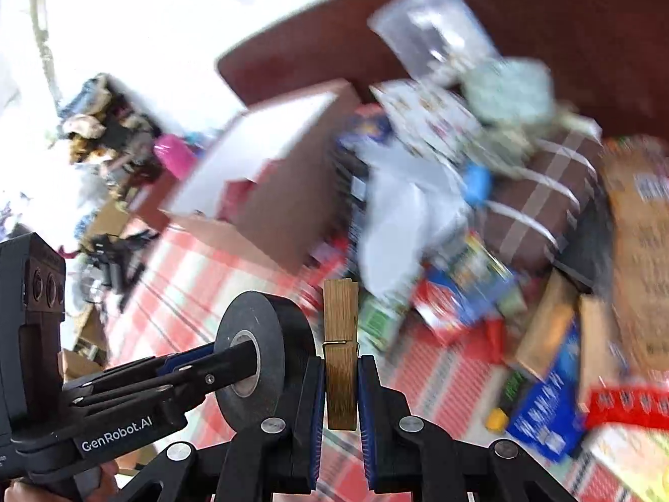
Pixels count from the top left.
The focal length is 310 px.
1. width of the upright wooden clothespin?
Approximately 1.3 centimeters.
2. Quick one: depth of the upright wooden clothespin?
Approximately 11.2 centimeters.
